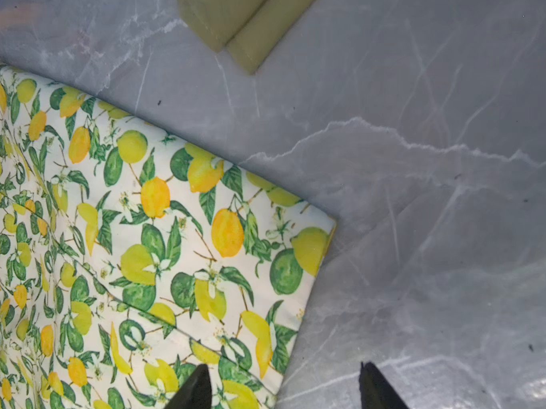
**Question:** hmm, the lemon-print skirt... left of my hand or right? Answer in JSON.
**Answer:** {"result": "left"}

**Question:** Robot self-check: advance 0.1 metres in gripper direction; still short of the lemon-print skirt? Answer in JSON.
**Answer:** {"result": false}

